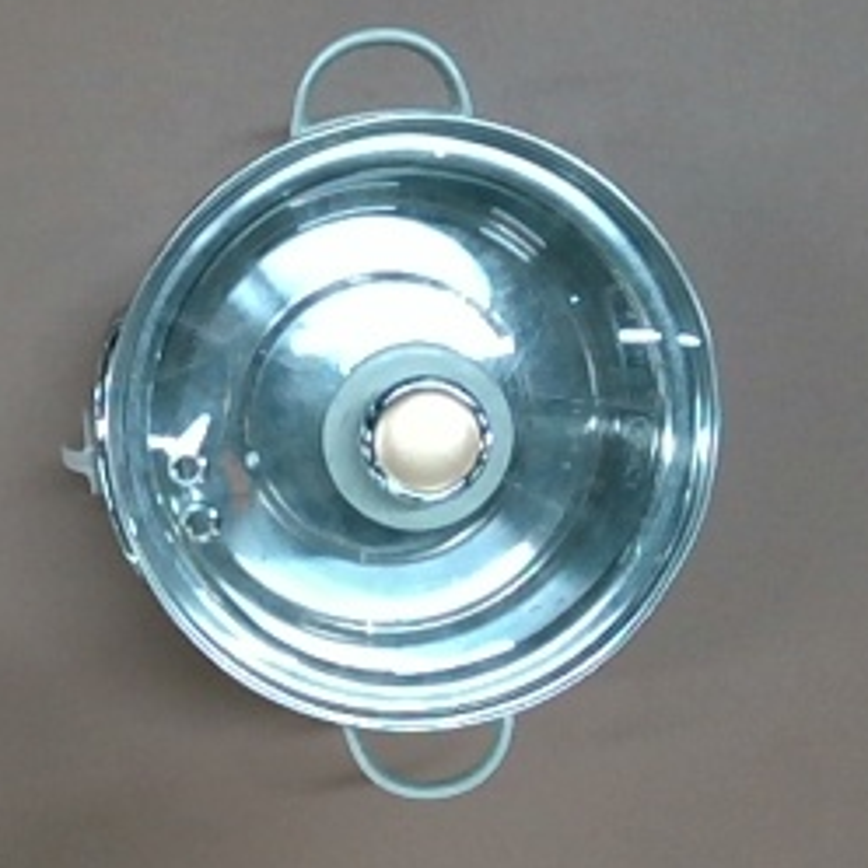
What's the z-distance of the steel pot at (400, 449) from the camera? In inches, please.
19.1in

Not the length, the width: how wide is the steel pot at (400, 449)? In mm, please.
239mm

